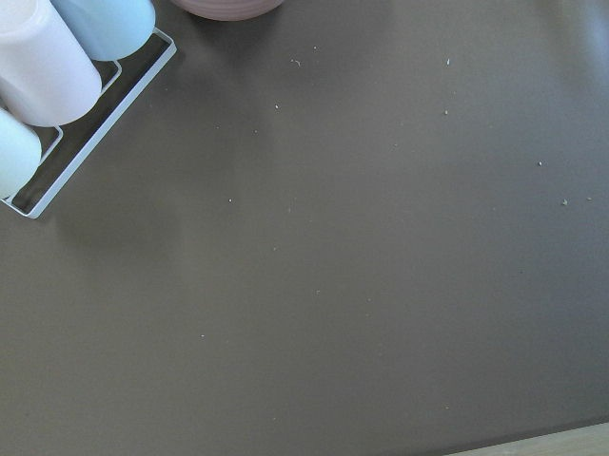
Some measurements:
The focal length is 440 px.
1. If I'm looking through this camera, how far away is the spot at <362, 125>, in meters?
Approx. 0.465m.
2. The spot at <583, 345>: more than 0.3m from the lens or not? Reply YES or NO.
YES.
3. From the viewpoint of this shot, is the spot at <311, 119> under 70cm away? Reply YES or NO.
YES.
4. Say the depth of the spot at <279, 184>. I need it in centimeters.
Approx. 44.8cm.
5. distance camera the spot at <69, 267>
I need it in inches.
Approx. 16.6in.
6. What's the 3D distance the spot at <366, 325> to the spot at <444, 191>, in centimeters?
Approx. 16.1cm.
